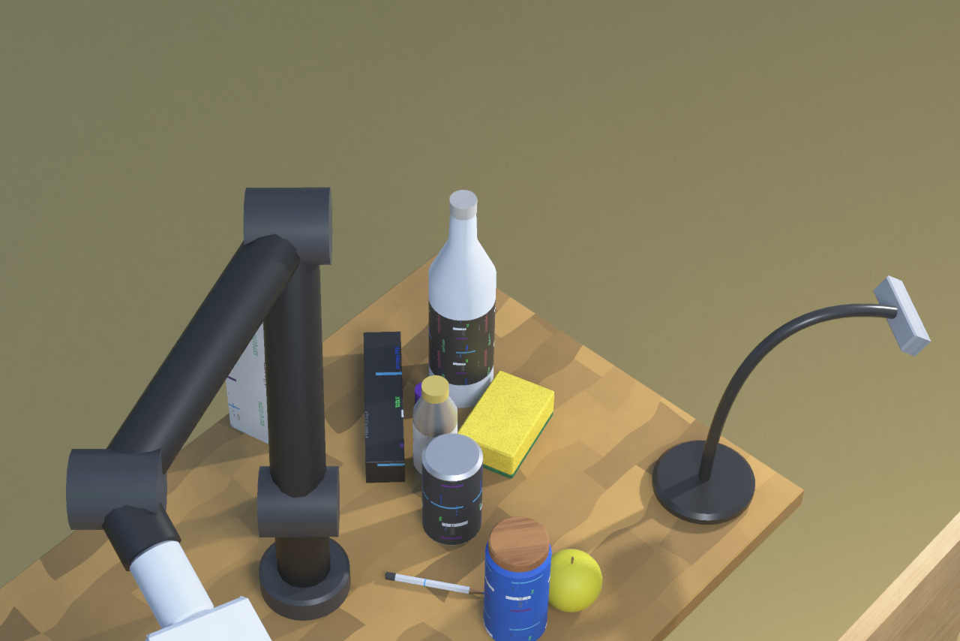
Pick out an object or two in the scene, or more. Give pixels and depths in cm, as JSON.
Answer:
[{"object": "box", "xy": [383, 407], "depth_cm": 242.0}, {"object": "jar", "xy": [517, 580], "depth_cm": 215.1}]

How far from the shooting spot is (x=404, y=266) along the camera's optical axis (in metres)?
3.623

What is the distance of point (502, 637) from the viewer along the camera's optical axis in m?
2.230

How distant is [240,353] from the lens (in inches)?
77.97

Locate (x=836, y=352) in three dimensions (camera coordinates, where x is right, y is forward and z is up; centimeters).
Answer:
(59.2, 350.2, -5.3)

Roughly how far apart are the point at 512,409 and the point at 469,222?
0.824ft

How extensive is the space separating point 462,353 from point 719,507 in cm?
33.8

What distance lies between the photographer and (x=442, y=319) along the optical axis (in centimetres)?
237.0

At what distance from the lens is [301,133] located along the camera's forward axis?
384.9cm

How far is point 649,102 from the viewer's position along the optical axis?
12.872 ft

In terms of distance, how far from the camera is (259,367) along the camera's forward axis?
91.84 inches

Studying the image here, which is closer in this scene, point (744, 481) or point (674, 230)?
point (744, 481)

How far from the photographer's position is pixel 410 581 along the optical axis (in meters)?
2.293

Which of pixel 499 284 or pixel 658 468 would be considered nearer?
pixel 658 468

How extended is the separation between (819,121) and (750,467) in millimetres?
1620

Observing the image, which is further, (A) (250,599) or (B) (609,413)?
(B) (609,413)

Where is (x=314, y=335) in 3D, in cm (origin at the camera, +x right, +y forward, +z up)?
(-16.3, 207.5, -1.4)

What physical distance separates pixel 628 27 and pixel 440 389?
1913mm
